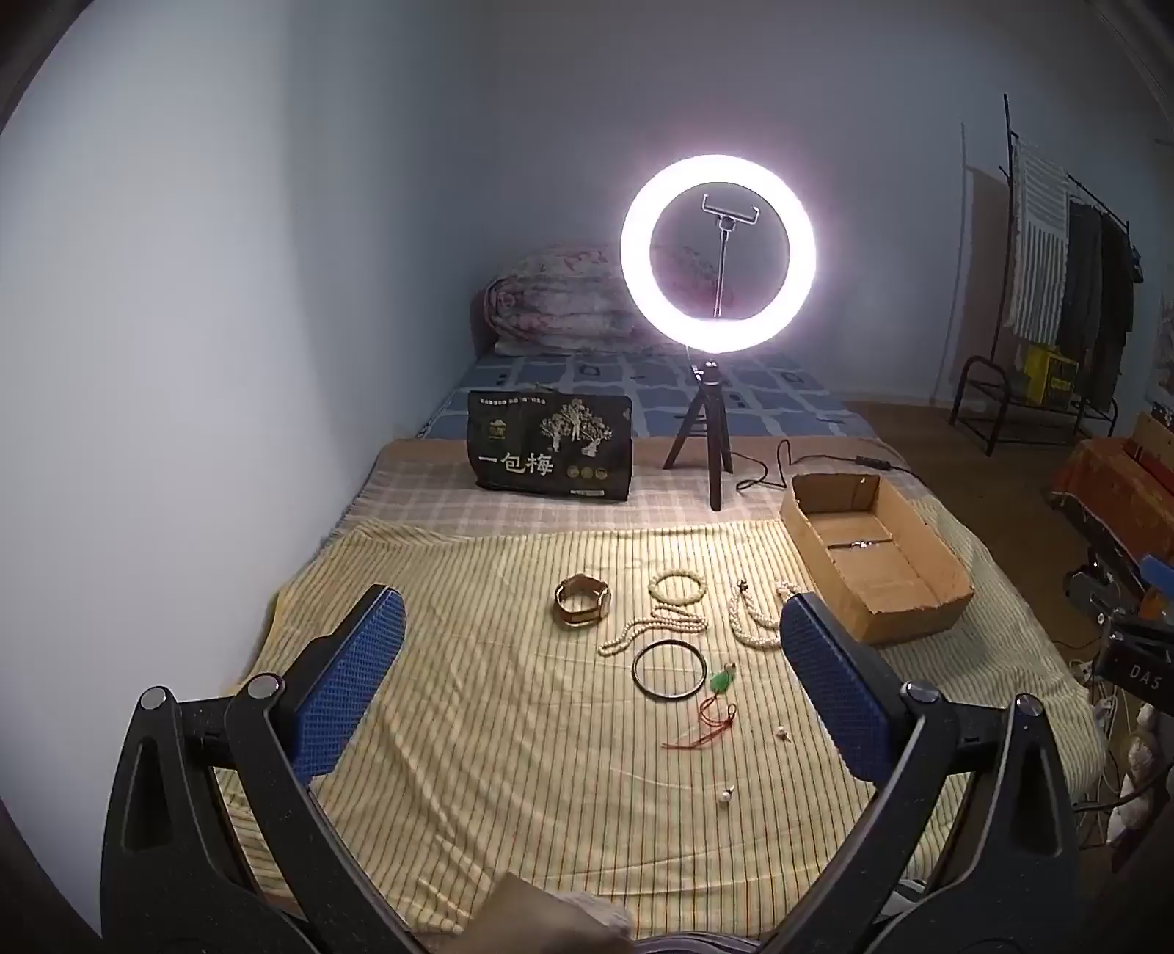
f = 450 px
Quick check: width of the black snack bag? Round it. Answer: 15 cm
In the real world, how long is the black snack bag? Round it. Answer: 24 cm
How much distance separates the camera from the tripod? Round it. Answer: 61 cm
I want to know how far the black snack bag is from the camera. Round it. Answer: 63 cm
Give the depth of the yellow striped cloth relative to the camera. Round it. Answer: 32 cm
